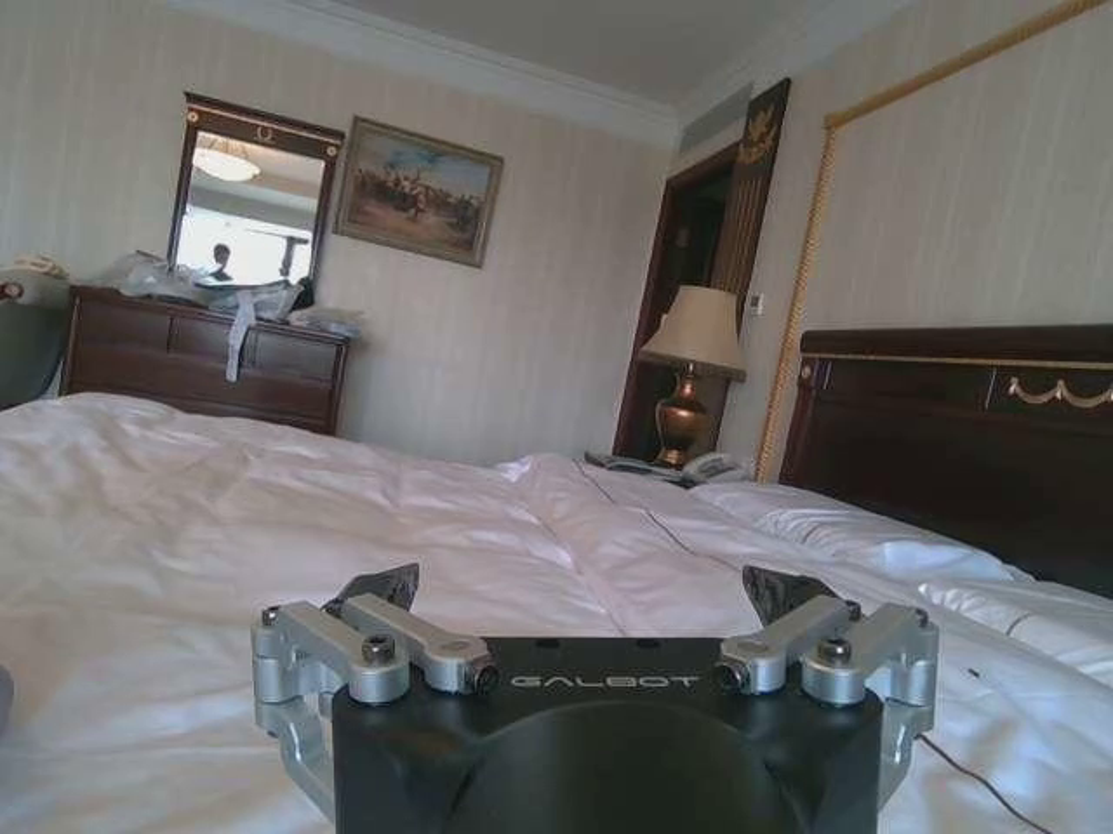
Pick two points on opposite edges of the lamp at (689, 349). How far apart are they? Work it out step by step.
True span ≈ 61.0 cm
Edges: (683, 285), (698, 437)
Span in the image = sqrt((698 - 683)^2 + (437 - 285)^2) = 153 px
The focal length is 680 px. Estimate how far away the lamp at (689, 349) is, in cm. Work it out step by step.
Distance from the camera = focal length * true span / span in the image = 680 * 61.0 / 153 = 271.1 cm
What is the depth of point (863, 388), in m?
2.043
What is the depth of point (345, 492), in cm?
125.5
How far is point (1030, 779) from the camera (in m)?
0.533
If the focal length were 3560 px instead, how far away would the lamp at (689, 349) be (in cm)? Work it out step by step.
Distance from the camera = focal length * true span / span in the image = 3560 * 61.0 / 153 = 1419.3 cm
